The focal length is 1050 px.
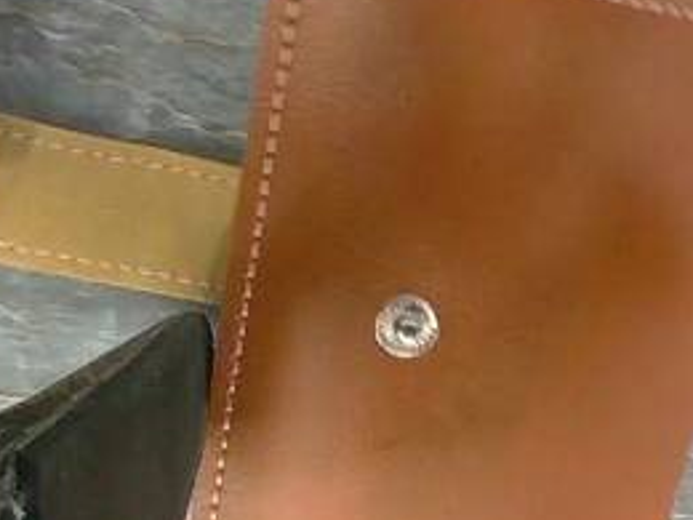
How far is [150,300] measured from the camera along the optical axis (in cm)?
16.3

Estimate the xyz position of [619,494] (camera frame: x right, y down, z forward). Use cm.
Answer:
(4.3, 3.7, 15.9)

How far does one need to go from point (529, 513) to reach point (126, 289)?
69 mm

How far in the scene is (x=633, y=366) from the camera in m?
0.153

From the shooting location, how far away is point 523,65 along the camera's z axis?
0.446ft

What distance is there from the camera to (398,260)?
14.3 cm

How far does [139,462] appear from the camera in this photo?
12.8 centimetres

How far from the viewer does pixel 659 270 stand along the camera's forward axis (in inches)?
5.85

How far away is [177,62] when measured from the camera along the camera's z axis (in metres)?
0.153

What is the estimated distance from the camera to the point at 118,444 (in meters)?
0.121

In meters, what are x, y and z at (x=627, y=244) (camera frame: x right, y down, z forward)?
(0.040, -0.002, 0.146)

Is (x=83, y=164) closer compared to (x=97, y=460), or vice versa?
(x=97, y=460)

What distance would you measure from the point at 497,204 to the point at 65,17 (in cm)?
6.5

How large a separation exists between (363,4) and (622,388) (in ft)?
0.223

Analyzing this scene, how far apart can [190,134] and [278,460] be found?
48mm

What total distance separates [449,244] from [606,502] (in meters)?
0.050

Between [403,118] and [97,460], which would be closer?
[97,460]

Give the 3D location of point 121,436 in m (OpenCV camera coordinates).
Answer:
(-0.024, 0.019, 0.122)

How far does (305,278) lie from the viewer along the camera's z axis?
0.144 meters
